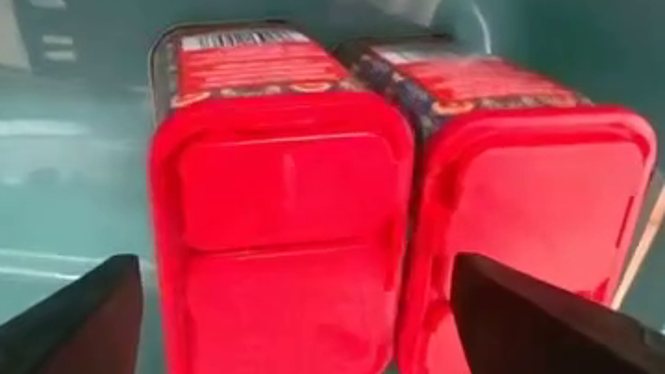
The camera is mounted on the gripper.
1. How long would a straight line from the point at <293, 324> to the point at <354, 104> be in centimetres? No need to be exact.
5cm
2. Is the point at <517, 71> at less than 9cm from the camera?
No
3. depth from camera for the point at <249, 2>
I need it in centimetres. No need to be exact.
17cm
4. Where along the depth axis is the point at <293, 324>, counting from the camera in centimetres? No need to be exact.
12cm
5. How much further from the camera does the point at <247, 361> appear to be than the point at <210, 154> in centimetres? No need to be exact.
2cm
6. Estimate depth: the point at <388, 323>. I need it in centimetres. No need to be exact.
13cm
